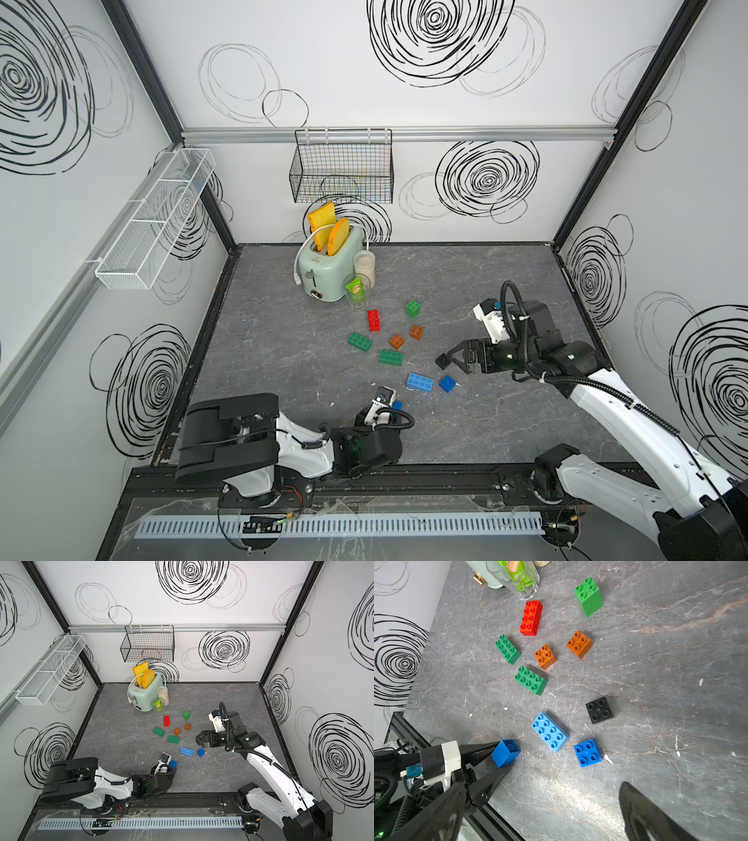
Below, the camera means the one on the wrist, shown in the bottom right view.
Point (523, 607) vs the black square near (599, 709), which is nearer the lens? The black square near (599, 709).
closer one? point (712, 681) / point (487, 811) Point (712, 681).
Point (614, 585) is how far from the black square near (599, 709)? 206mm.
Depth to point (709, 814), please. 202mm.
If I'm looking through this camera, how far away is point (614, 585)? 285mm.
